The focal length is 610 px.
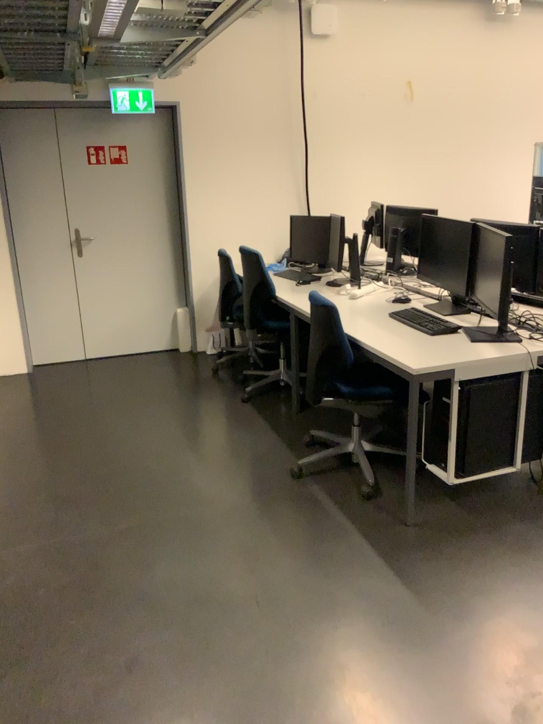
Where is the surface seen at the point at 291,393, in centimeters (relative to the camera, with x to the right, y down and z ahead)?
(14, 27, 412)

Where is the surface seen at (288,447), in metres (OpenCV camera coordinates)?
(0.10, 0.53, 3.47)

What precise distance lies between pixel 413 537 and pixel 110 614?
1.25 m

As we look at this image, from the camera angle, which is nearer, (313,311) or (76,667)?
(76,667)

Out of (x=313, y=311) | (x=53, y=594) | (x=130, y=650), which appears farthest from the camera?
(x=313, y=311)

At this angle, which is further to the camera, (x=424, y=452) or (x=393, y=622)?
(x=424, y=452)

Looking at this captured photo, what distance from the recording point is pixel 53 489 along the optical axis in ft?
9.96

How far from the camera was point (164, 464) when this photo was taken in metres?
3.27

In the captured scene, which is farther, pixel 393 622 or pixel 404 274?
pixel 404 274

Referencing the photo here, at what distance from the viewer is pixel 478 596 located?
7.23ft

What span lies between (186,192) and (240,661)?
12.3ft

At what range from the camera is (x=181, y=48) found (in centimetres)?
333

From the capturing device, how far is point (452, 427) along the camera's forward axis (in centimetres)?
259

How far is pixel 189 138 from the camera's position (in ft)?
15.7

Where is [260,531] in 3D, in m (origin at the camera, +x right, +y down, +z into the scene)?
(-0.04, 0.78, 2.65)

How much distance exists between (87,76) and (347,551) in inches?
127

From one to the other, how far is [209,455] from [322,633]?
1.47 meters

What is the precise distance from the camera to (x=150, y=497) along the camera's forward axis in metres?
2.93

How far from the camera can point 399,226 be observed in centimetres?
452

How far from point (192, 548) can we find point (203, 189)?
10.6ft

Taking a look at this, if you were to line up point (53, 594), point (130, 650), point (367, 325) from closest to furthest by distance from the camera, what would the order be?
point (130, 650)
point (53, 594)
point (367, 325)

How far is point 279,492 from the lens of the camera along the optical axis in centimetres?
296

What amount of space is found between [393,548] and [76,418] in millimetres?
2283
